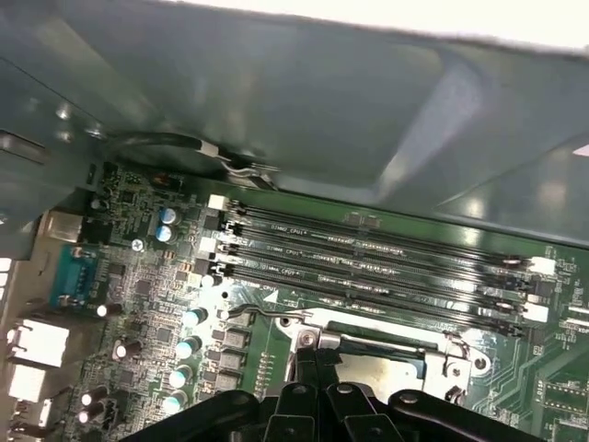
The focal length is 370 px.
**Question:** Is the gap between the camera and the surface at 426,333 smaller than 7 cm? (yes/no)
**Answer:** no

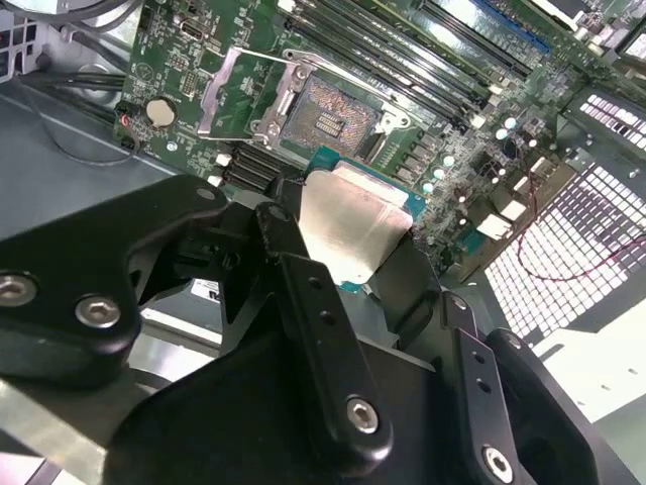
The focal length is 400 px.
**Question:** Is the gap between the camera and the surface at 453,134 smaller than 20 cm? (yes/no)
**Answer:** no

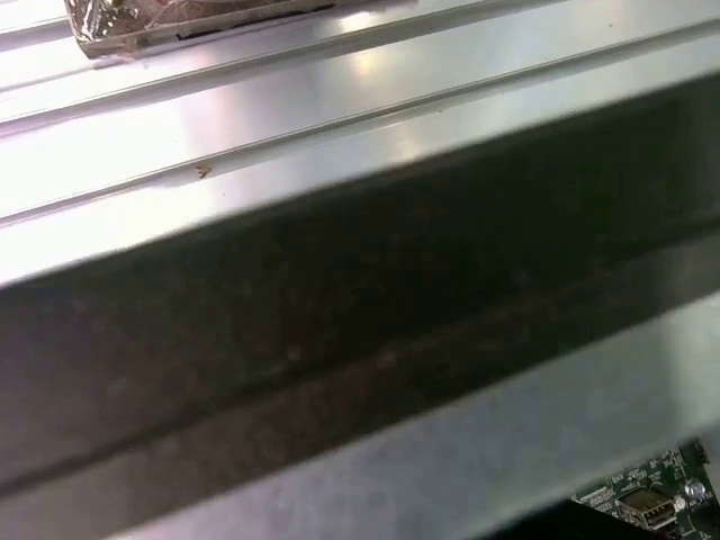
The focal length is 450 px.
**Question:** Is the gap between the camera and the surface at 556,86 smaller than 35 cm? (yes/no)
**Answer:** yes

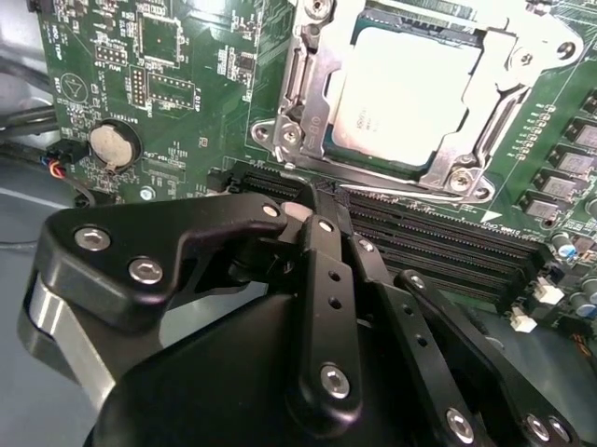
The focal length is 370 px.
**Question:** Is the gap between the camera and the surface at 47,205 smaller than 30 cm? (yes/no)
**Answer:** yes

